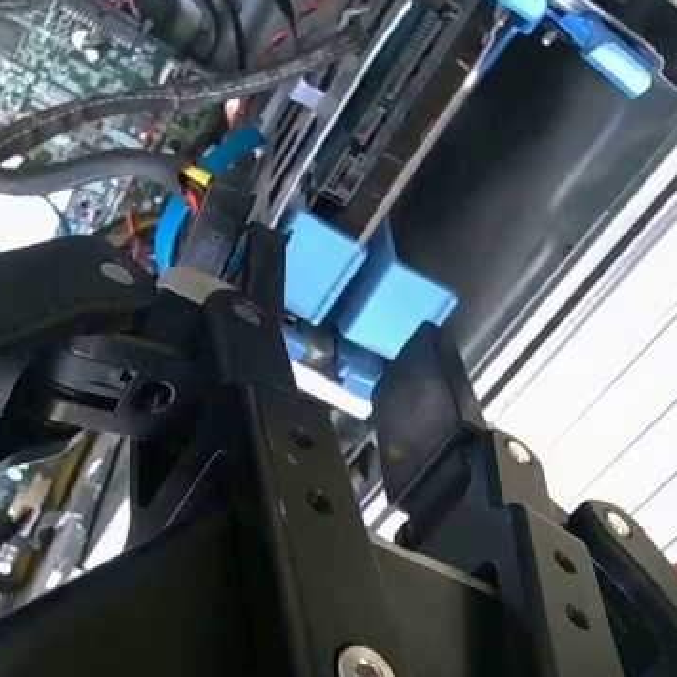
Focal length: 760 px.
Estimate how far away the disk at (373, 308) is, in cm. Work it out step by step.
Actual size ≈ 2.7 cm
Endpoints: (342, 337), (414, 271)
Apparent size = sqrt((414 - 342)^2 + (337 - 271)^2) = 98 px
Distance from the camera = focal length * actual size / apparent size = 760 * 2.7 / 98 = 20.9 cm
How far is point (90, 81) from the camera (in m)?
0.31
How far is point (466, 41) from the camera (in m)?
0.18
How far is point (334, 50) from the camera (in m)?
0.20
